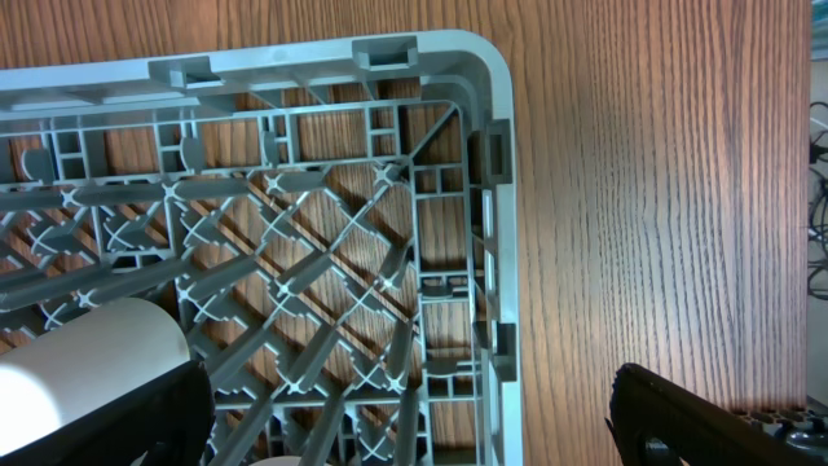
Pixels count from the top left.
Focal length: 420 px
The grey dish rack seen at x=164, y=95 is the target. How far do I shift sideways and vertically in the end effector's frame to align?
The gripper should go 13.6cm to the left and 4.4cm up.

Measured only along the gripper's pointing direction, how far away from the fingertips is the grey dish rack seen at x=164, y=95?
Approximately 16.6cm.

